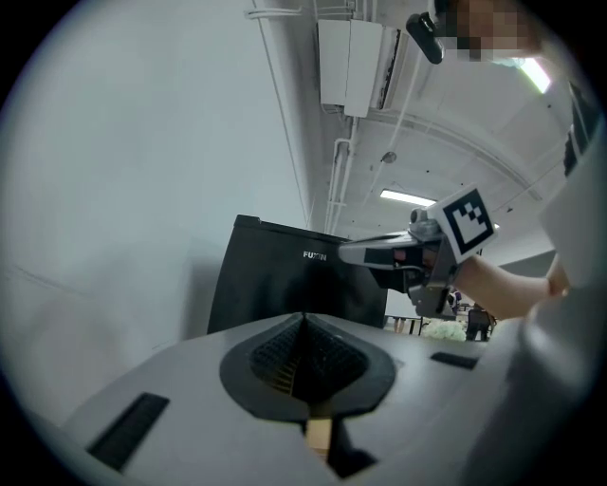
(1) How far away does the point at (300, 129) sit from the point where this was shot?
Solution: 139.7 cm
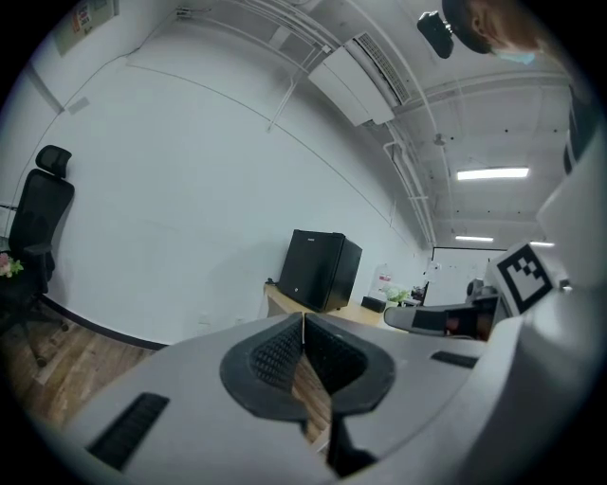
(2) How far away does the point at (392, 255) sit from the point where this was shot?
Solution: 281.5 cm
